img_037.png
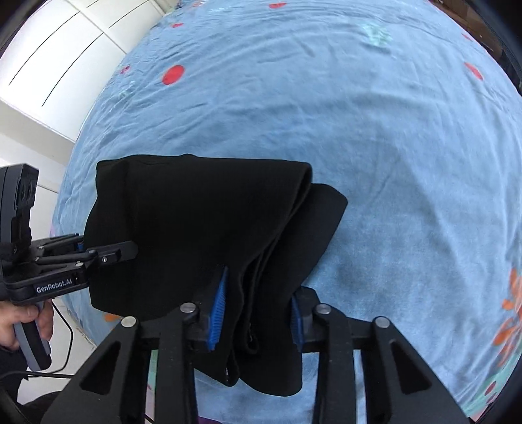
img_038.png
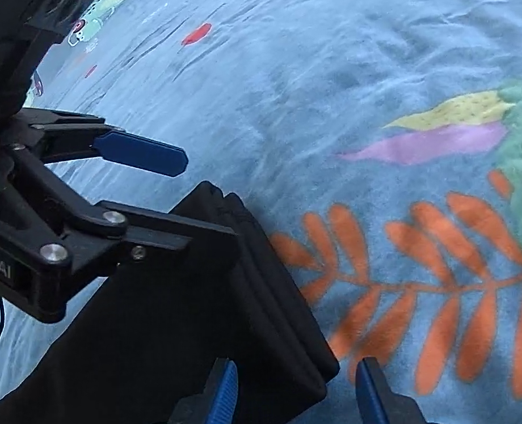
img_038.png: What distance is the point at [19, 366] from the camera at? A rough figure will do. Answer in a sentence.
That's 10 inches.
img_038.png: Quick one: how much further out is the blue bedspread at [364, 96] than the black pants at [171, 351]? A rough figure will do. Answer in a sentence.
The blue bedspread at [364, 96] is 1 inch farther back.
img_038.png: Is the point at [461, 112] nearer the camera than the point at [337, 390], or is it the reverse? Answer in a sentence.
It looks like the point at [337, 390] is nearer.
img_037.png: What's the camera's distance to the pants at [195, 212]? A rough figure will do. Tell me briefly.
5 inches.
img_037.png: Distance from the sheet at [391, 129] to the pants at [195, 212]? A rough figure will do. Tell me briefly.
About 7 inches, straight-line.
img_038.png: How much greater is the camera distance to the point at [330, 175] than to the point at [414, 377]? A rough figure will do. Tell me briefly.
Roughly 2 inches.
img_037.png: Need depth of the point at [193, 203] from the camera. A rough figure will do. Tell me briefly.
Looks like 5 inches.
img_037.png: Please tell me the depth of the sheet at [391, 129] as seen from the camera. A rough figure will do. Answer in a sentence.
I'd estimate 5 inches.
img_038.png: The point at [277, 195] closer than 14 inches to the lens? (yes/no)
Yes
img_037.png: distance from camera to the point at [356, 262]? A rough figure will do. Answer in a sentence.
I'd say 5 inches.
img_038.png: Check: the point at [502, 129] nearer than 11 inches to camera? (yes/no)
Yes
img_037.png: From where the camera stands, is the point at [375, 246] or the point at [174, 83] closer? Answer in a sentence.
The point at [375, 246] is closer.
